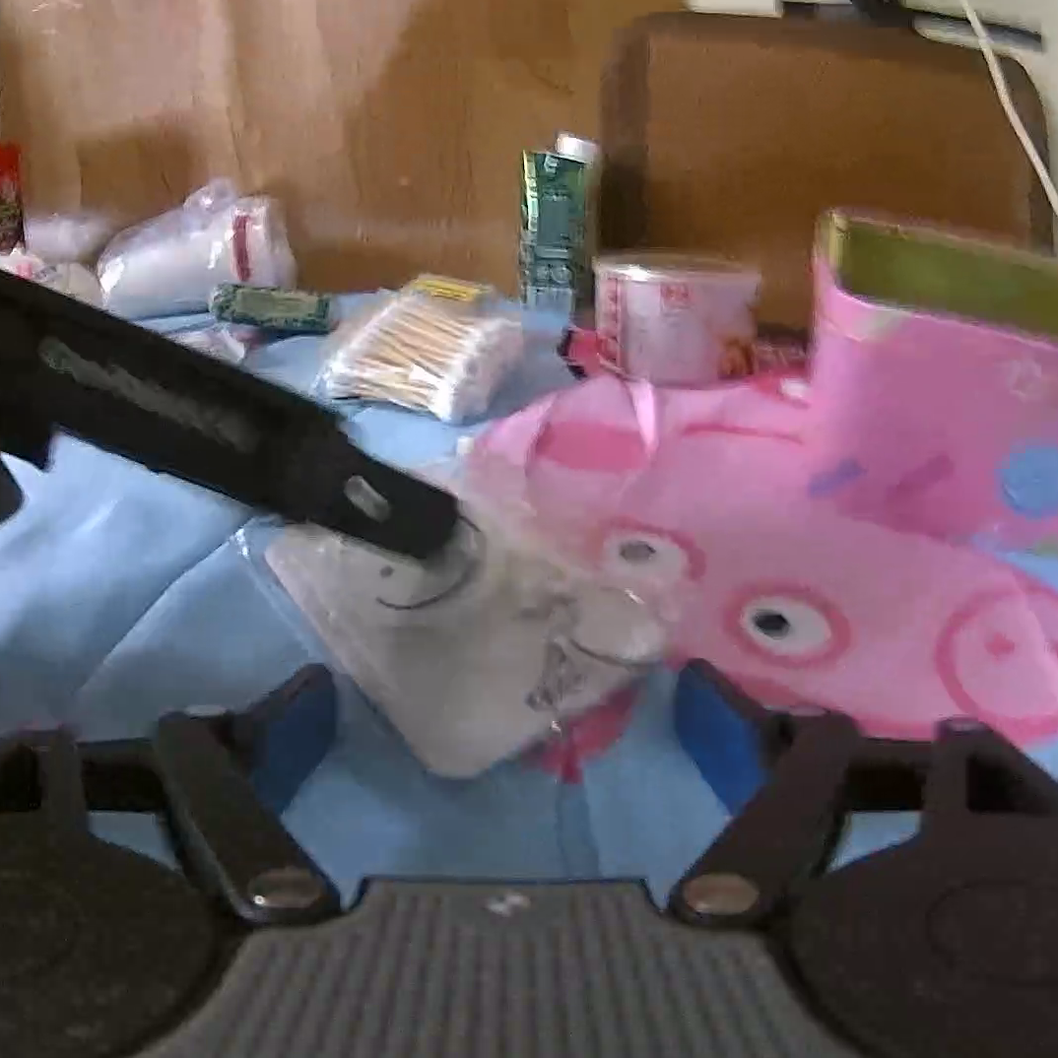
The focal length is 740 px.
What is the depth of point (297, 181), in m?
0.599
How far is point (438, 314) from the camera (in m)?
0.326
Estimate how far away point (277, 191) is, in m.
0.608
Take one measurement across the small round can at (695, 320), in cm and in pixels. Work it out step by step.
True span ~ 7.7 cm
Edges: (596, 314), (753, 324)
Span in pixels = sqrt((753 - 596)**2 + (324 - 314)**2) = 157 px
